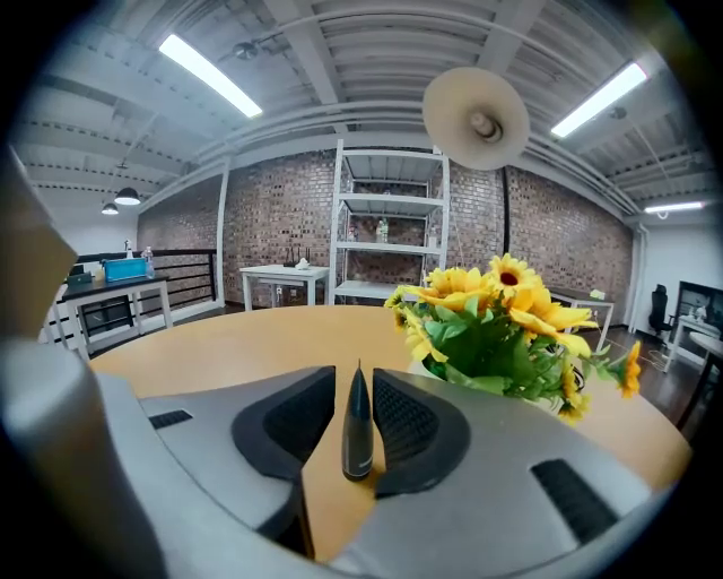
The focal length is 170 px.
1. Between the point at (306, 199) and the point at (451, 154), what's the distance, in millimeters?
roughly 2341 mm
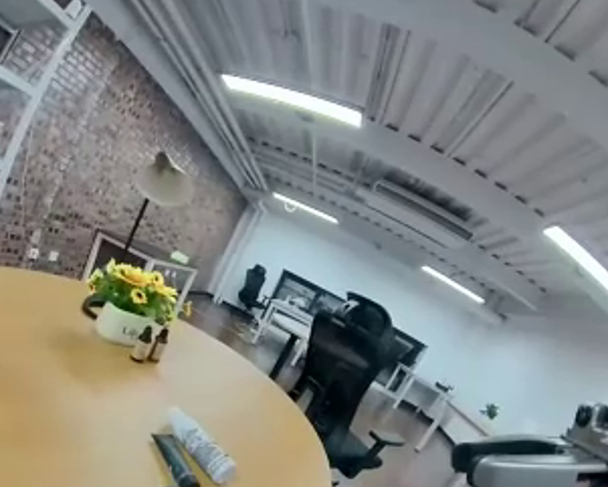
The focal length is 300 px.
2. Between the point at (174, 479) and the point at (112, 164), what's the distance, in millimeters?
roughly 3302 mm
